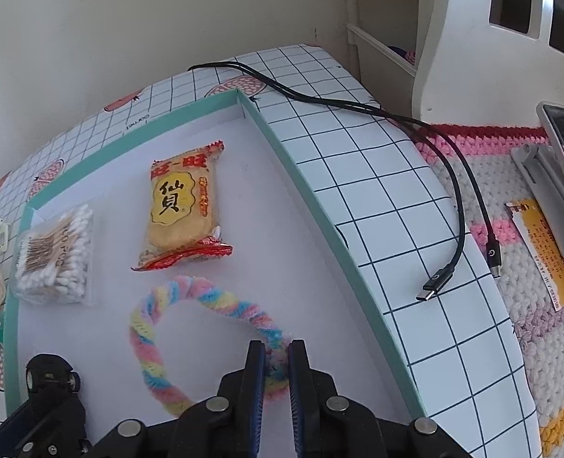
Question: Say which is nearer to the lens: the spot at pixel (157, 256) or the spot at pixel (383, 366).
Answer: The spot at pixel (383, 366).

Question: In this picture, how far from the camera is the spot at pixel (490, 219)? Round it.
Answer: 16 centimeters.

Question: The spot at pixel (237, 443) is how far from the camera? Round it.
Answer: 6 centimeters.

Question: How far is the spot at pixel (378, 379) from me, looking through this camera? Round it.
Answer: 11 centimeters.

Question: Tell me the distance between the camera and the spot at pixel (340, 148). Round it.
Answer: 20 centimeters.

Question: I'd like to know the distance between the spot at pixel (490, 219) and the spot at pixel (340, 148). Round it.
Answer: 12 centimeters.

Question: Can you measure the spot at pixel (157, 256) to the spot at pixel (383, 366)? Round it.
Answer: 13 centimeters.

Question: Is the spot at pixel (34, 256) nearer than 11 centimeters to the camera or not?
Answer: No.

